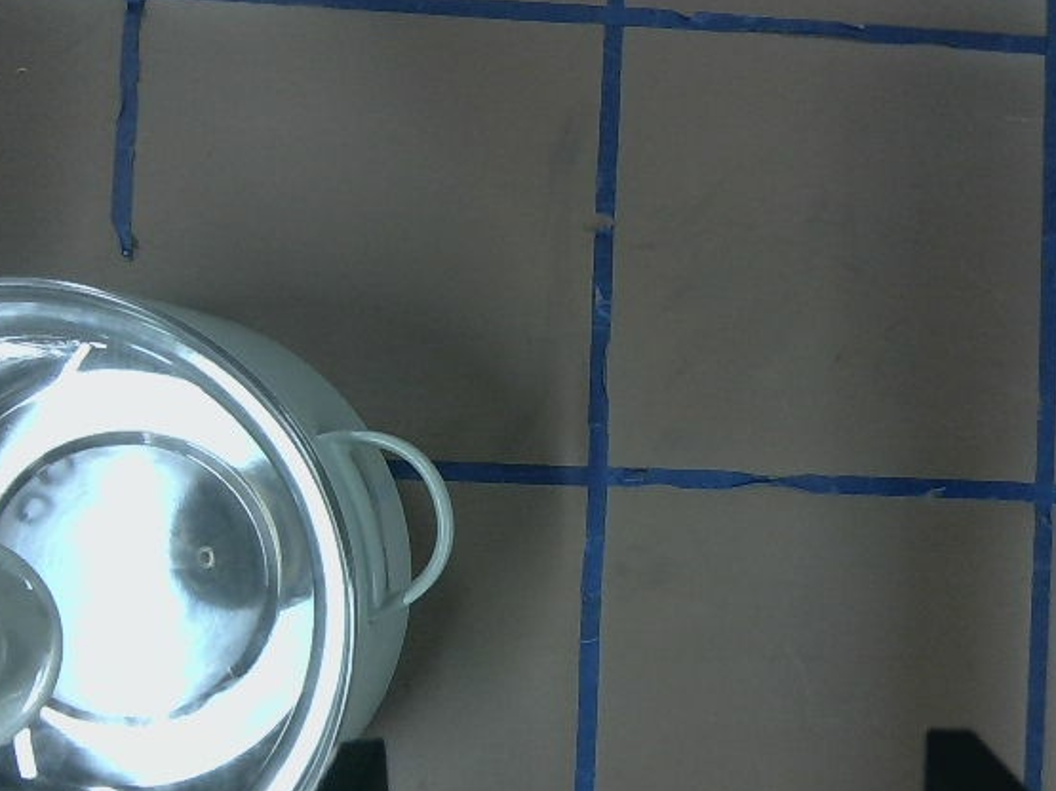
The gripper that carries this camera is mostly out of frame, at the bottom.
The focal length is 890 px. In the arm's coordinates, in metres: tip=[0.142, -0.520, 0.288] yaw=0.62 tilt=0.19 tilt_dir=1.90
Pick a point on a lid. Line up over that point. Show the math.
Lid: pixel (164, 586)
Spot straight below the gripper: (581, 588)
Error right in the picture ≈ -0.193 m
Error up in the picture ≈ 0.010 m
Picture right, in the arm's axes = (cos(yaw), sin(yaw)) = (cos(0.62), sin(0.62)) = (0.814, 0.581)
Picture up, in the arm's axes = (-sin(yaw), cos(yaw)) = (-0.581, 0.814)
Move = error right * picture right + error up * picture up = -0.193 * (0.814, 0.581) + 0.010 * (-0.581, 0.814) = (-0.163, -0.104) m
New position = tip + move = (0.142, -0.520) + (-0.163, -0.104) = (-0.021, -0.624) m
Distance to move = sqrt((-0.163)^2 + (-0.104)^2) = 0.193 m
Lined up to begin with (within 0.02 m)? 0.193 >= 0.02, so no
